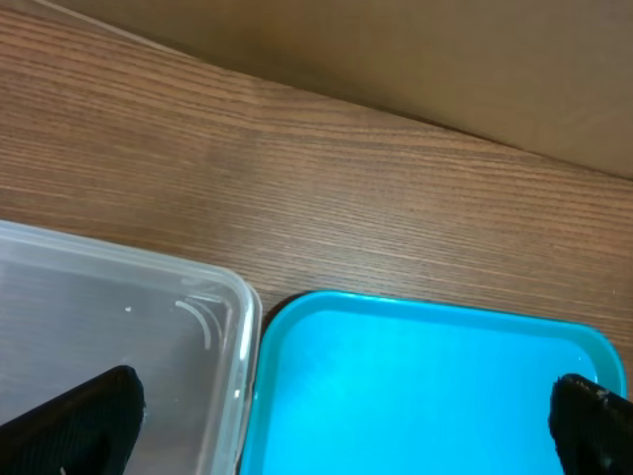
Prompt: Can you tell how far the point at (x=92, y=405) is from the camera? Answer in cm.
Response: around 8.0 centimeters

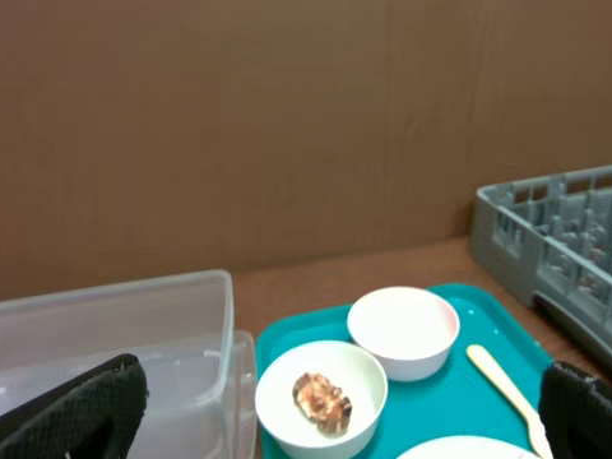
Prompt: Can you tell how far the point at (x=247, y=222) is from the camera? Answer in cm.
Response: around 62.9 centimeters

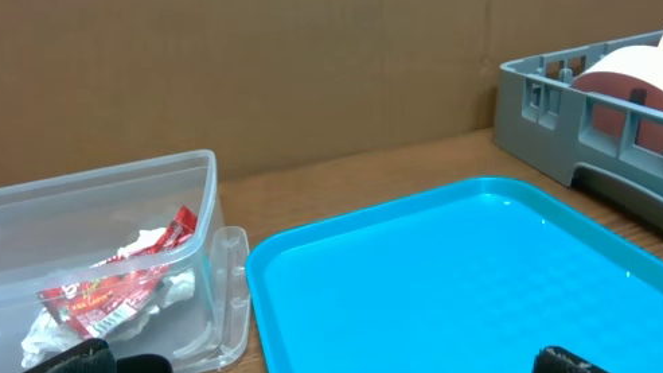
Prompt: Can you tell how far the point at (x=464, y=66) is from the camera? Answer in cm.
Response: around 60.7 centimeters

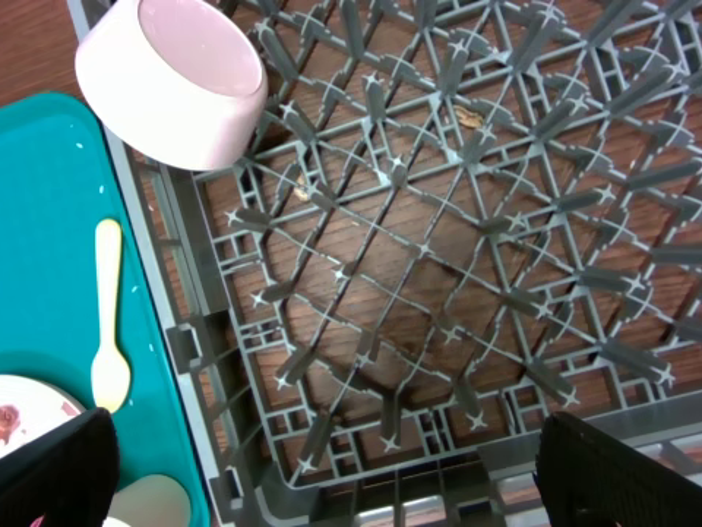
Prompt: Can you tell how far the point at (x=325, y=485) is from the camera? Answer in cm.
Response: around 36.1 centimeters

